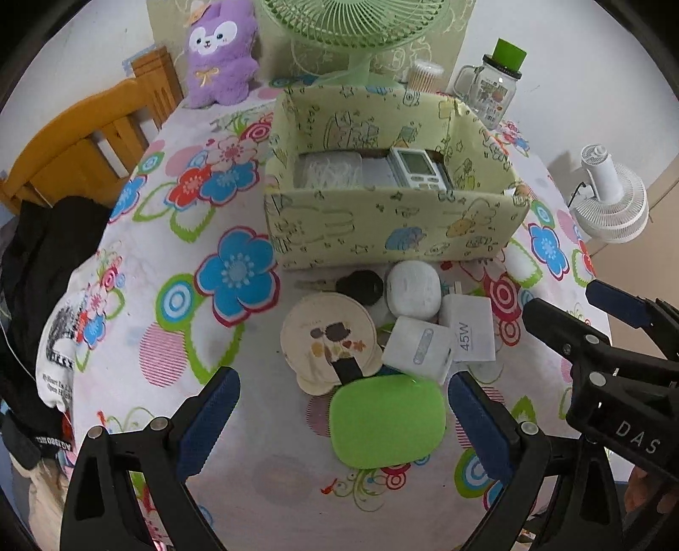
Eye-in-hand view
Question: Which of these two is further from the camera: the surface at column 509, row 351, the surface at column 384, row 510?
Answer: The surface at column 509, row 351.

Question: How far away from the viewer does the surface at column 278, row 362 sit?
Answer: Around 19.5cm.

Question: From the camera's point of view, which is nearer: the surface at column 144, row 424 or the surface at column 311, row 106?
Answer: The surface at column 144, row 424.

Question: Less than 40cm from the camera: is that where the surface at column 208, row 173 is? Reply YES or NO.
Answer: YES.

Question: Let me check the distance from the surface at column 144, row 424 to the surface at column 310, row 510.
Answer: Around 16.1cm.

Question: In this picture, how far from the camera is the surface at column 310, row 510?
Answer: Around 15.3cm.

